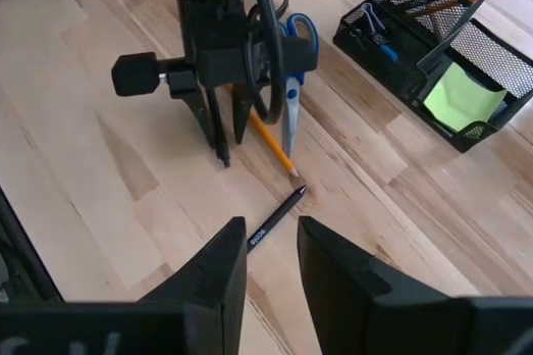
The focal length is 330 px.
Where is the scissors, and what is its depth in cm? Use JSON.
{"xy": [301, 18], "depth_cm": 42.1}
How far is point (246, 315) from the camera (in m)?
0.309
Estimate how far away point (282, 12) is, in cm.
40.5
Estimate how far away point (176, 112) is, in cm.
37.9
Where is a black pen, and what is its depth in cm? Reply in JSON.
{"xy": [291, 201], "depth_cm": 34.2}
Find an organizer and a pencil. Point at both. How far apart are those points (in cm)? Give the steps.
Organizer: pixel (438, 39), depth ≈ 37.5 cm
Pencil: pixel (266, 135), depth ≈ 36.6 cm
Difference across the image ≈ 22.6 cm
Depth difference = 37.5 − 36.6 = 0.9 cm
Distance = √(difference across the image² + depth difference²) = √(22.6² + 0.9²) = 22.6 cm
